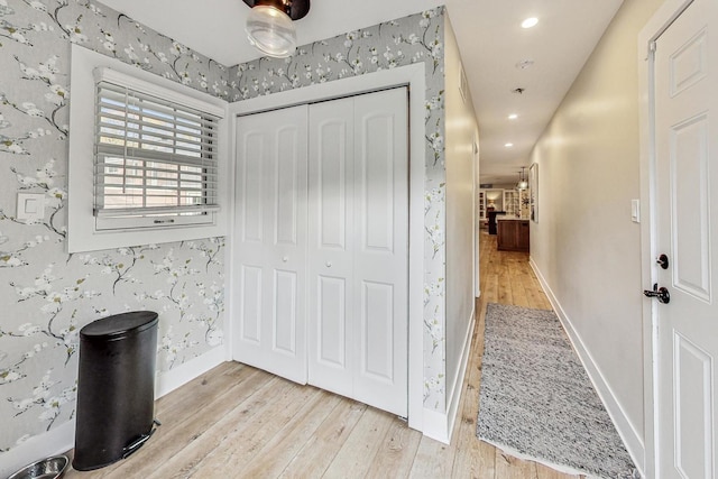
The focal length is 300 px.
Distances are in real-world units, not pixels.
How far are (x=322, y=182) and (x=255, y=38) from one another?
917 millimetres

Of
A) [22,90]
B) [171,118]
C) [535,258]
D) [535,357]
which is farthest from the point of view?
[535,258]

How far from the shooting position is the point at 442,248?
67.8 inches

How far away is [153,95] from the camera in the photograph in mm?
1924

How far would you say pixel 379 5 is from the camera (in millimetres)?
1688

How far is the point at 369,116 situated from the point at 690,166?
1505mm

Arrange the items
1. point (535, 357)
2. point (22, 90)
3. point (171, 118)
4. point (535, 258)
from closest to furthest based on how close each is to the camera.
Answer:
1. point (22, 90)
2. point (171, 118)
3. point (535, 357)
4. point (535, 258)

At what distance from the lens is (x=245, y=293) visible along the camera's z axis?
247 centimetres

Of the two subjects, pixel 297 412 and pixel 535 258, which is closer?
pixel 297 412

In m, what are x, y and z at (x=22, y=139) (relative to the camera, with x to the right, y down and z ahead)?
(-1.64, -0.49, 1.47)

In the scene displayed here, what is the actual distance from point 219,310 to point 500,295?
3848mm

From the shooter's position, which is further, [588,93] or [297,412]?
[588,93]

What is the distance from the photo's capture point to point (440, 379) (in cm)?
172

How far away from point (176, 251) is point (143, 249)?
221mm

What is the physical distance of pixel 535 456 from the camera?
156 centimetres

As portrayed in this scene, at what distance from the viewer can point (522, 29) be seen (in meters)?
1.97

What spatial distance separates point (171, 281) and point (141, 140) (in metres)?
0.95

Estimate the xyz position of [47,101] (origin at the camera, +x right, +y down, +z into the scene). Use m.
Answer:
(-1.60, -0.71, 1.55)

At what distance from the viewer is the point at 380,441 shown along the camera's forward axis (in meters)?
1.69

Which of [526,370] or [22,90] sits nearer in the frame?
[22,90]

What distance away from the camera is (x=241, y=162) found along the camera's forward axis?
8.02ft

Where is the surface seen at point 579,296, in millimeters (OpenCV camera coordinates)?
(1961, 509, 2676)

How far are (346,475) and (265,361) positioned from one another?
1.15m
